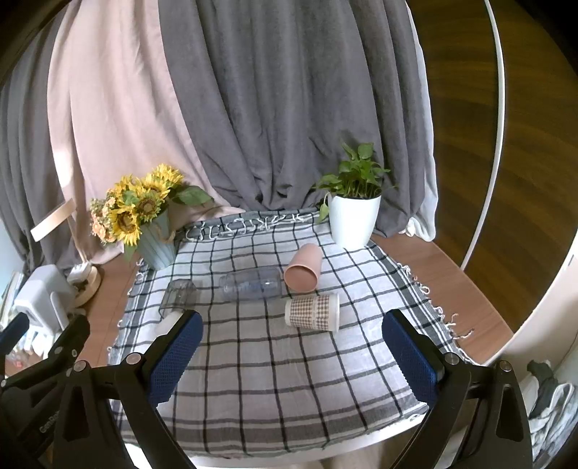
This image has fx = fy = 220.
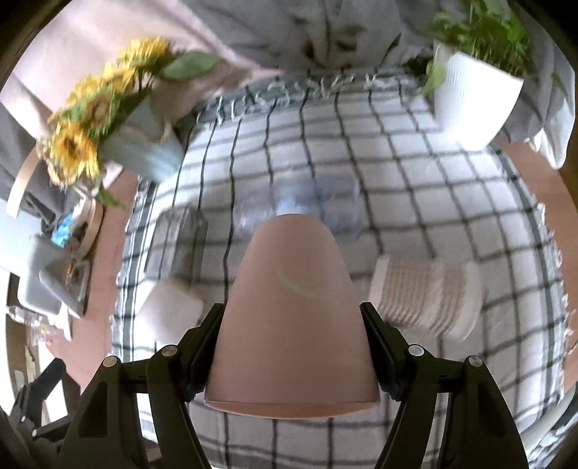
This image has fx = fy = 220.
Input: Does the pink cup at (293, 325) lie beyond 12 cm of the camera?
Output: No
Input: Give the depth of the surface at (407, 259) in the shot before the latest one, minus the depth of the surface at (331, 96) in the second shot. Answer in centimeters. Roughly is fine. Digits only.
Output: 21
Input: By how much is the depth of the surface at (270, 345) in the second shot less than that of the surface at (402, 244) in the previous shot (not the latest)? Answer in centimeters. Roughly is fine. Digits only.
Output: 53
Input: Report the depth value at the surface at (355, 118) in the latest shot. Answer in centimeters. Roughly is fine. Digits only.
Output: 30
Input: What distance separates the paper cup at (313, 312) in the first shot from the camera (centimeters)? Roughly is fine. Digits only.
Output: 36
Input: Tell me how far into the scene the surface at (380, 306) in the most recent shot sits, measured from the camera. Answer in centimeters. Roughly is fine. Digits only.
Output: 16
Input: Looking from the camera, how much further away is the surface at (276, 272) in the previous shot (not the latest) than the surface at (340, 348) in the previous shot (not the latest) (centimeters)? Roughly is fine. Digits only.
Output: 14
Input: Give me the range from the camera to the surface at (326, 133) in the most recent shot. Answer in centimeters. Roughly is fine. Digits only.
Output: 30
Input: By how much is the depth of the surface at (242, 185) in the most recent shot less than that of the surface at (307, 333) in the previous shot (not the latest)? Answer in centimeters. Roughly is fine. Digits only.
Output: 8
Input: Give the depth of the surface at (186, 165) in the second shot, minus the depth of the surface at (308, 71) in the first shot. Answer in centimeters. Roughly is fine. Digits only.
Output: -11
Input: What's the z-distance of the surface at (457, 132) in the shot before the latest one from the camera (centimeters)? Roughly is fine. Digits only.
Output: 39
